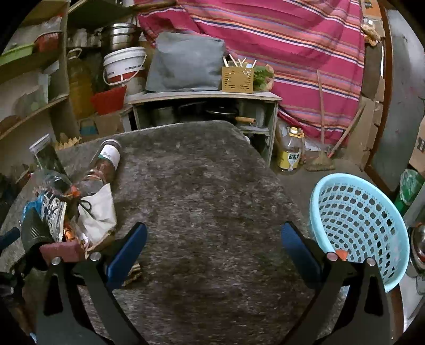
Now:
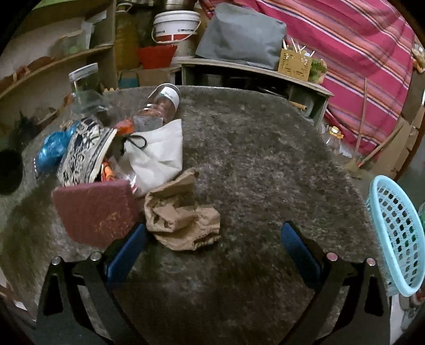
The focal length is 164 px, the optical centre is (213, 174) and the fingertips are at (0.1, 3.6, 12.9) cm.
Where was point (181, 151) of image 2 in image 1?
[113, 209]
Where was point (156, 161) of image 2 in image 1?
[98, 220]
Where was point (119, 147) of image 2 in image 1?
[76, 209]
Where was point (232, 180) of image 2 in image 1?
[156, 225]
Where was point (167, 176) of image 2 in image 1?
[106, 231]
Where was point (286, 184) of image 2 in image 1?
[202, 220]
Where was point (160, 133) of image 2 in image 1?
[98, 197]
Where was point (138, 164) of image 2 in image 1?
[87, 224]
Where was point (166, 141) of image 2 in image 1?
[103, 203]
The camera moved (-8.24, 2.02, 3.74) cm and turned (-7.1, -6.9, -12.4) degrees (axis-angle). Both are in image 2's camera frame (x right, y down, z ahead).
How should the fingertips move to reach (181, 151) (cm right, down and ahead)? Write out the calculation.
In image 1: (113, 209)
Lens distortion: too large to triangulate
Depth ≈ 16.9 cm
Right of the camera = (x − centre x) × depth / focal length = (181 − 213) × 16.9 / 164 = -3.3 cm
Down from the camera = (y − centre y) × depth / focal length = (151 − 174) × 16.9 / 164 = -2.4 cm
Offset = (right, down, depth) − fingertips = (-3.3, -2.4, 16.9) − (0.1, 3.6, 12.9) = (-3.4, -6.0, 4.0) cm
Between the fingers? no
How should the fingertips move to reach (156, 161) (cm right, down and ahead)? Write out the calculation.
In image 1: (98, 220)
Lens distortion: too large to triangulate
Depth ≈ 16.1 cm
Right of the camera ≈ -5.8 cm
Down from the camera ≈ -1.3 cm
Offset = (right, down, depth) − fingertips = (-5.8, -1.3, 16.1) − (0.1, 3.6, 12.9) = (-5.9, -4.9, 3.2) cm
Between the fingers? no
